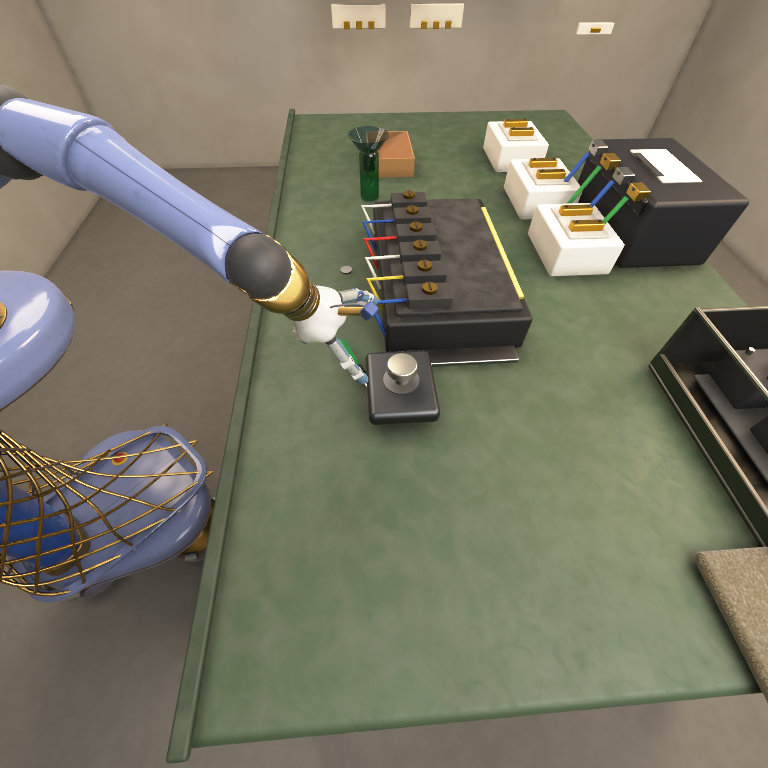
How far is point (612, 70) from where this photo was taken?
2.756m

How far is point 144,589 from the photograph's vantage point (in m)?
1.285

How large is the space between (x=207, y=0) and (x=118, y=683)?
332.1 centimetres

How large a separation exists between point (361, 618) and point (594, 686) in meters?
0.313

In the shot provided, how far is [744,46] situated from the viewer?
2.321m

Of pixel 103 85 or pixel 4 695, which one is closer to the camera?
pixel 4 695

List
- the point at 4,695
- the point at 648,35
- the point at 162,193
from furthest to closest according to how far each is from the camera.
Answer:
the point at 648,35 → the point at 4,695 → the point at 162,193

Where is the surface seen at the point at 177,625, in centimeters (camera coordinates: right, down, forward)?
(-63.1, 73.8, 122.5)

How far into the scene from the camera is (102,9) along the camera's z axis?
2336 mm

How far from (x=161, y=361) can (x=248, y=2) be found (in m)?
2.204

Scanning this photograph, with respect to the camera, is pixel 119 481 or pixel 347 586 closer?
pixel 347 586

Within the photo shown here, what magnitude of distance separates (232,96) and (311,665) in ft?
10.883

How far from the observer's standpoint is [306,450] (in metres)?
0.723

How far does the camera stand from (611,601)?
57.8 centimetres

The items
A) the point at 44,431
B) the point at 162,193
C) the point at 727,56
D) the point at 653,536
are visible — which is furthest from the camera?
the point at 727,56

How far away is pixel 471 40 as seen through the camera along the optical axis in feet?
8.437

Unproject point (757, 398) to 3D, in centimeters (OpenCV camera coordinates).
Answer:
(67.0, 2.6, 72.0)

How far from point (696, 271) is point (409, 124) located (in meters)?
1.195

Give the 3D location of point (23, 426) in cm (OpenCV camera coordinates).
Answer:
(-148.2, 17.5, 165.0)

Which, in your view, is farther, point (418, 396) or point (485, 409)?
point (485, 409)

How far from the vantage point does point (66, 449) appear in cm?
158.7

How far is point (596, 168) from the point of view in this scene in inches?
41.64

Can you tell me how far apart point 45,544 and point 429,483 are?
983mm
